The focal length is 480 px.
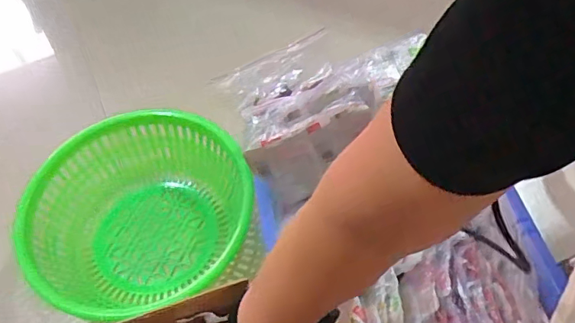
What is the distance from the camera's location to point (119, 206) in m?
0.823

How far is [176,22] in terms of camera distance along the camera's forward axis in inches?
59.08

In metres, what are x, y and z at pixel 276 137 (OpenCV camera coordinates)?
(-0.013, -0.029, 0.576)

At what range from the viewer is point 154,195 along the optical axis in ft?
2.738

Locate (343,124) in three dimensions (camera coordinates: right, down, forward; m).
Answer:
(0.066, -0.043, 0.574)

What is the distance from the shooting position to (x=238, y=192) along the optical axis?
2.615ft

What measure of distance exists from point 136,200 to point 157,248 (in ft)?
0.321

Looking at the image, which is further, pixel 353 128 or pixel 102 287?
pixel 102 287

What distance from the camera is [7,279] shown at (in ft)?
2.586

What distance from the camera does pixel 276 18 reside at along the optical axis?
1.613 metres

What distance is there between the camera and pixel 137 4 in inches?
56.04

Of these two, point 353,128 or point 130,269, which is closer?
point 353,128

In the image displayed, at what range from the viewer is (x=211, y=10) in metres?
1.516

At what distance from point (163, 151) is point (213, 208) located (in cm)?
13.7

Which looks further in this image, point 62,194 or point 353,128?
point 62,194

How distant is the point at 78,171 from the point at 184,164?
178 mm

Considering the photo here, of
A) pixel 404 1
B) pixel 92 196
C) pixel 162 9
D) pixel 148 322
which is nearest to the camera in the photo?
pixel 148 322

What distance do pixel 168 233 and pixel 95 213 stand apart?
129mm

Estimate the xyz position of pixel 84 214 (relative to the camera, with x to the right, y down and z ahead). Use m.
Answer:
(-0.341, 0.088, 0.802)

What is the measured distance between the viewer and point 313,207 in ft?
0.979

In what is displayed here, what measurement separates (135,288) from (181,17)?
3.222 feet

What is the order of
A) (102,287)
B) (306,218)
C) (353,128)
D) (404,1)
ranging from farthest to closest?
(404,1), (102,287), (353,128), (306,218)

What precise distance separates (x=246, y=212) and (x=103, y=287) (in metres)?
0.257
